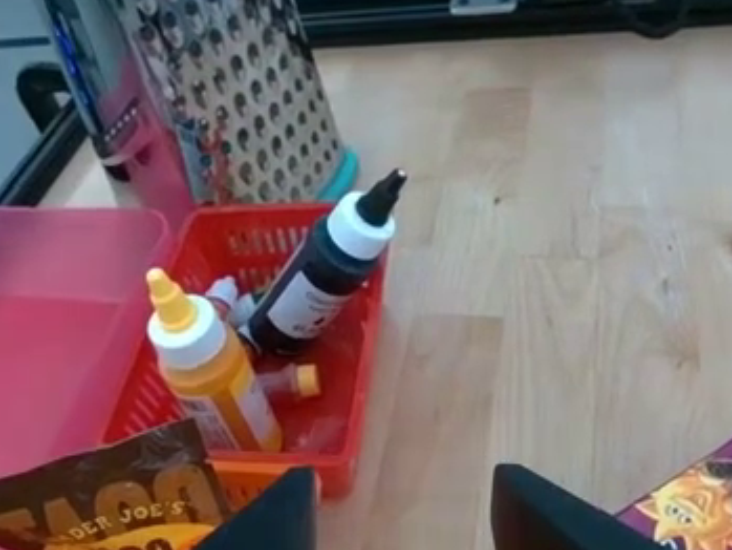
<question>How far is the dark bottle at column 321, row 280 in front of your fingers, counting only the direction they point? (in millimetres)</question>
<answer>About 203 millimetres, forward only.</answer>
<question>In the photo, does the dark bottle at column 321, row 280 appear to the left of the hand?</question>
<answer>Yes.</answer>
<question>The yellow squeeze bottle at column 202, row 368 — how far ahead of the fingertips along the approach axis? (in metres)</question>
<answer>It's 0.151 metres.</answer>
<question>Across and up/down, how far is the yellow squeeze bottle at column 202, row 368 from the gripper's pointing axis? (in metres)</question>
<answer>Shift 0.063 metres left and 0.033 metres down.</answer>
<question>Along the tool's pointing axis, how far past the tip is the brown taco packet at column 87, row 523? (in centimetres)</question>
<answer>8.3 centimetres.</answer>
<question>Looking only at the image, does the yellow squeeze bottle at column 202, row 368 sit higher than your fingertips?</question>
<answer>Yes.</answer>
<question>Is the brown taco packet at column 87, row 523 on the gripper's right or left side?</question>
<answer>Pretty sure it's left.</answer>
